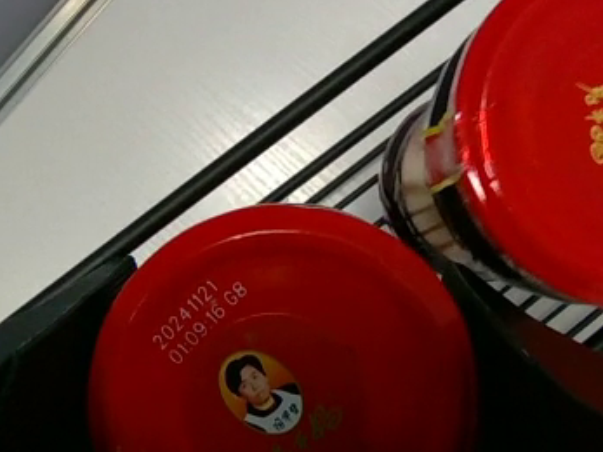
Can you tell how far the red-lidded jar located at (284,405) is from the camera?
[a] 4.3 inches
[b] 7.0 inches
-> [a] 4.3 inches
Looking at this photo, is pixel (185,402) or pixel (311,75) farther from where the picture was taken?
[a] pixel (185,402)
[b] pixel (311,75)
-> [b] pixel (311,75)
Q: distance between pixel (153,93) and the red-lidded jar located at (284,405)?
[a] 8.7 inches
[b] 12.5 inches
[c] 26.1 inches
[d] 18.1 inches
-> [b] 12.5 inches
